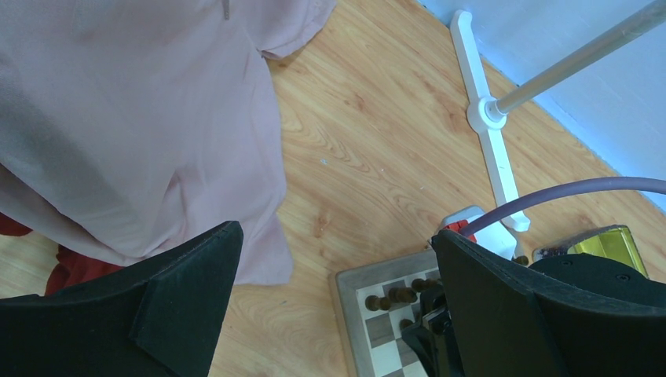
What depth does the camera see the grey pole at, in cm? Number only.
33.3
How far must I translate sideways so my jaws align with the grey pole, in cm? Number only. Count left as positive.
-30.2
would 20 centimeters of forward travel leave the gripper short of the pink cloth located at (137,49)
no
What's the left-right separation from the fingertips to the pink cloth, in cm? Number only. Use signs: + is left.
11.8
